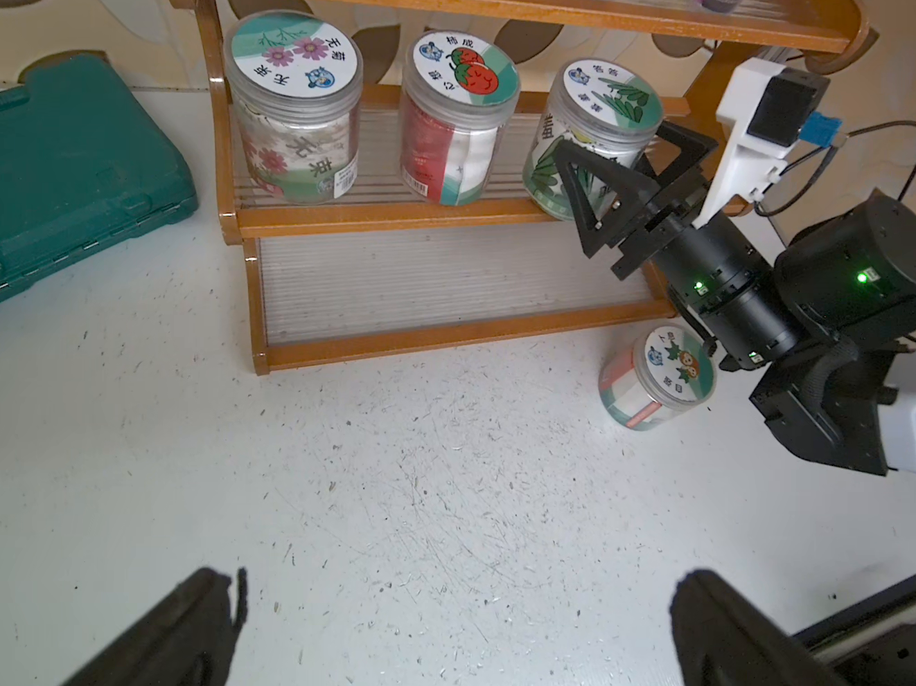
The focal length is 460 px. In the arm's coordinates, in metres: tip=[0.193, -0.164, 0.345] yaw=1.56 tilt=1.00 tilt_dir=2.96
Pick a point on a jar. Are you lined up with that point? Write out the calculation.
Jar: pixel (294, 61)
Spot straight below the gripper: (350, 605)
Offset right in the picture ≈ -0.080 m
Offset up in the picture ≈ 0.274 m
Picture right, in the arm's axes = (cos(yaw), sin(yaw)) = (cos(1.56), sin(1.56)) = (0.011, 1.000)
Picture up, in the arm's axes = (-sin(yaw), cos(yaw)) = (-1.000, 0.011)
Move = offset right × picture right + offset up × picture up = -0.080 × (0.011, 1.000) + 0.274 × (-1.000, 0.011) = (-0.275, -0.077) m
New position = tip + move = (0.193, -0.164) + (-0.275, -0.077) = (-0.082, -0.241) m
Length of the move = √((-0.275)² + (-0.077)²) = 0.286 m
Lined up (within 0.02 m)? 0.286 ≥ 0.02, so no
